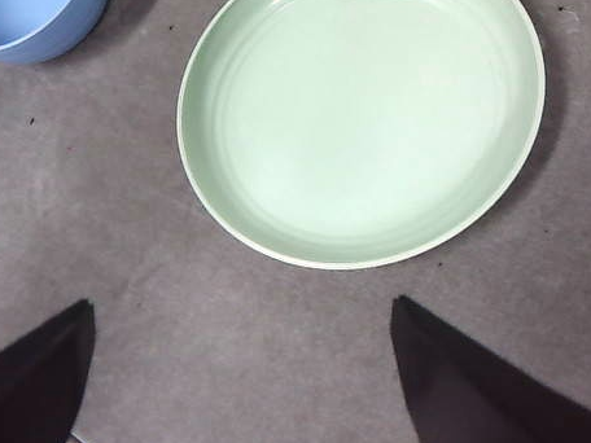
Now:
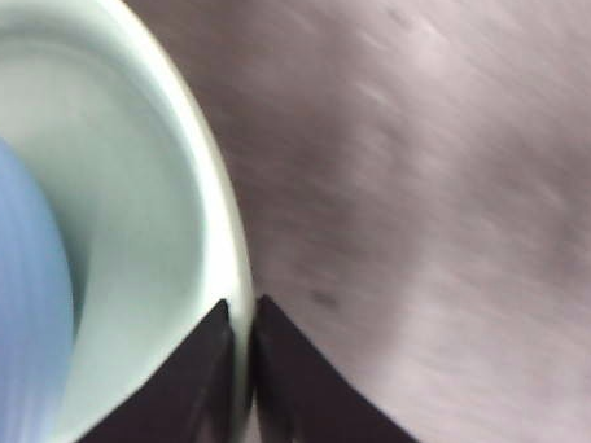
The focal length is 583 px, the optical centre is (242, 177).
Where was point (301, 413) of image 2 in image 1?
on the gripper
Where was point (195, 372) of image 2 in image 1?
on the gripper
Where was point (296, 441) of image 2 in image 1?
on the gripper
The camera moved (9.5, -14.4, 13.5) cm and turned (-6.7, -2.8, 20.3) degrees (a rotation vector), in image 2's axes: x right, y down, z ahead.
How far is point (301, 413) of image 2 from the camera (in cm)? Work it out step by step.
Same point in image 1: it moves with the camera, so can't triangulate
Estimated depth ≈ 7.8 cm
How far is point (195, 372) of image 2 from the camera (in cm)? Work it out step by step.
Same point in image 1: it moves with the camera, so can't triangulate
Estimated depth ≈ 8.9 cm
